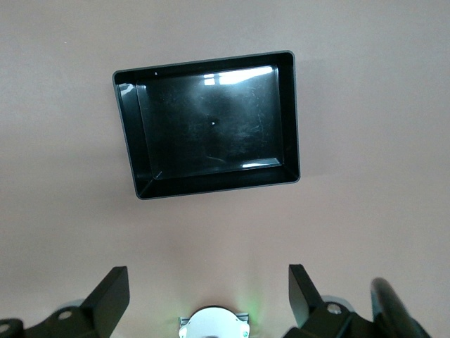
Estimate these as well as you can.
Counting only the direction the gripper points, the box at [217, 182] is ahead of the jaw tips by 411 mm.
